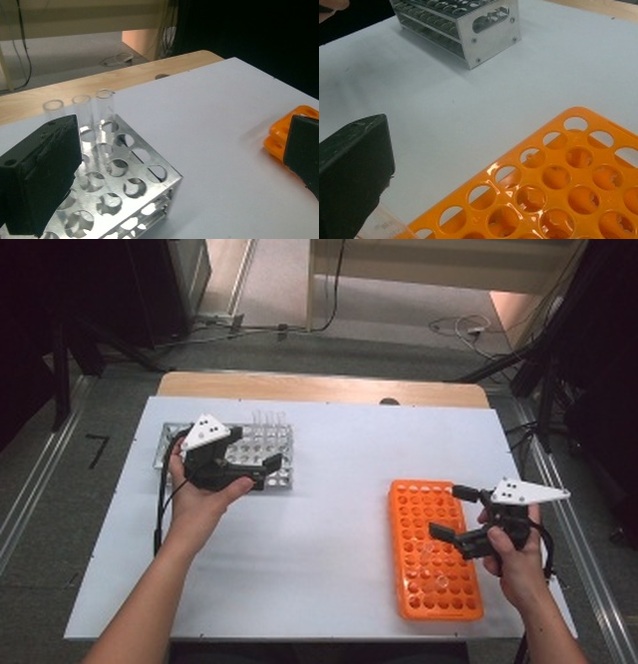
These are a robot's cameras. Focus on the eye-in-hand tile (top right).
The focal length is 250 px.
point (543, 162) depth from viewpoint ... 172 millimeters.
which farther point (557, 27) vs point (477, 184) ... Point (557, 27).
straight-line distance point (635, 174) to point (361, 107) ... 330 millimeters.
